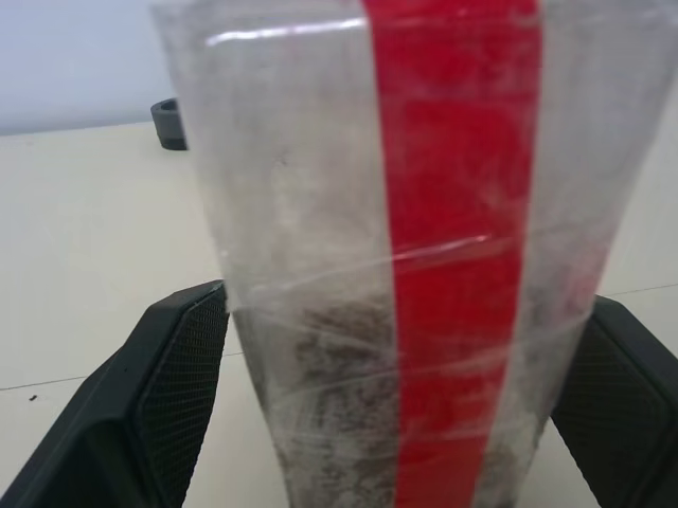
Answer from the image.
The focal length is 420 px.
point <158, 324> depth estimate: 7 cm
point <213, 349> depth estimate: 9 cm
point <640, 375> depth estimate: 6 cm
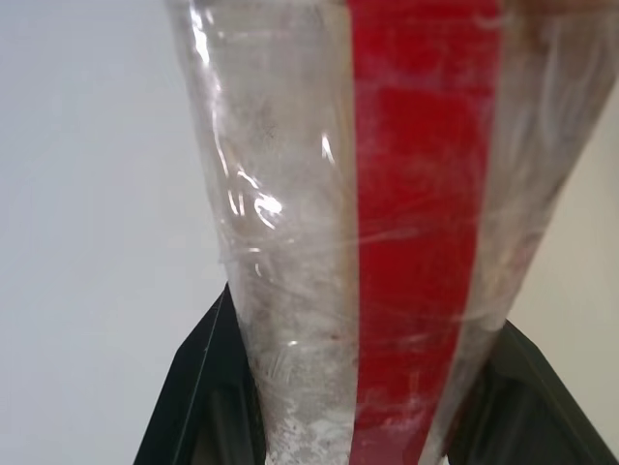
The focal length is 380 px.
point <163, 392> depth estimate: 7 cm
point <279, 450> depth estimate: 7 cm
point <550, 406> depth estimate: 6 cm
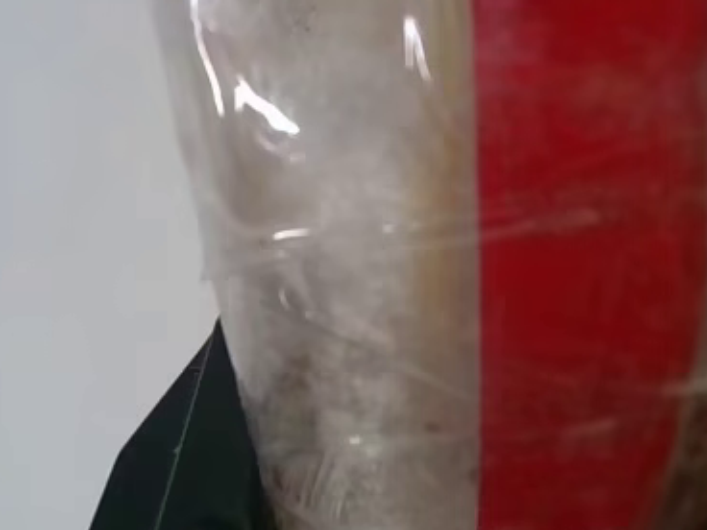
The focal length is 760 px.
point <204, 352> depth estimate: 7 cm
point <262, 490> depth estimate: 6 cm
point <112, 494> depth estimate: 7 cm
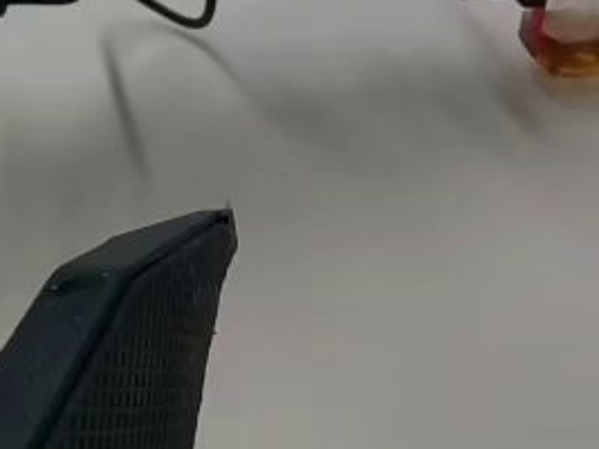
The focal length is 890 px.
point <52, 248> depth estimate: 32 cm
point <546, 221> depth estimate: 34 cm
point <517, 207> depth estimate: 34 cm
